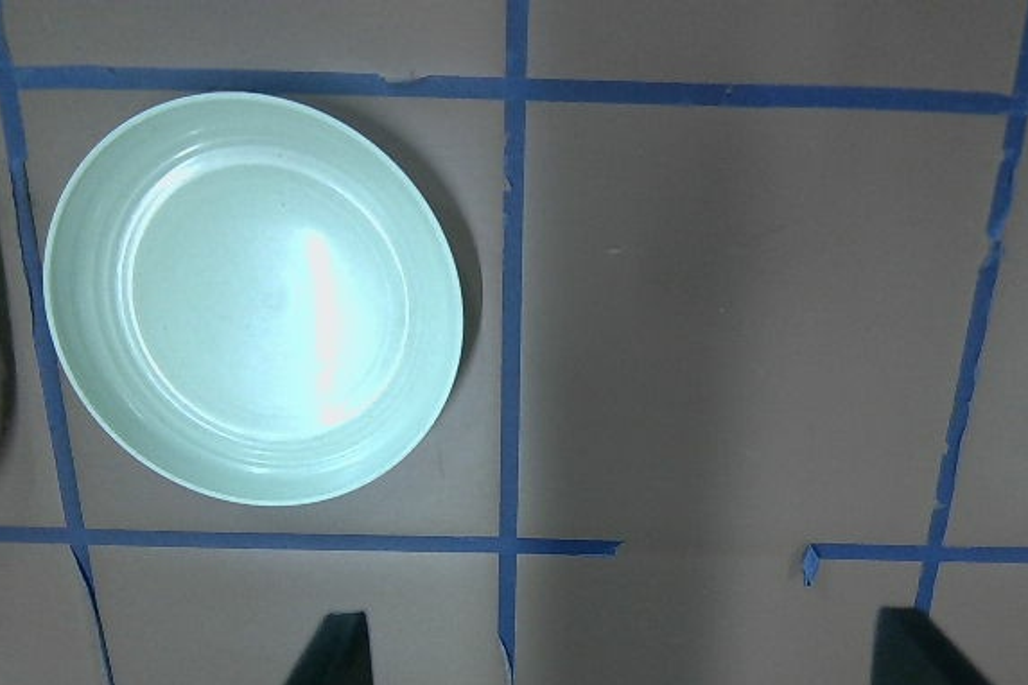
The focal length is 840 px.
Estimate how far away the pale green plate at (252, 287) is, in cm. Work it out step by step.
Actual size: about 19.8 cm
Edge pixels: (98, 145), (406, 453)
Apparent size = sqrt((406 - 98)^2 + (453 - 145)^2) = 436 px
Distance = focal length * actual size / apparent size = 840 * 19.8 / 436 = 38.1 cm
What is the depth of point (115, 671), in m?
0.49
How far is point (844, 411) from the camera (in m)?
0.45
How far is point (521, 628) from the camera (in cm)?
48.6
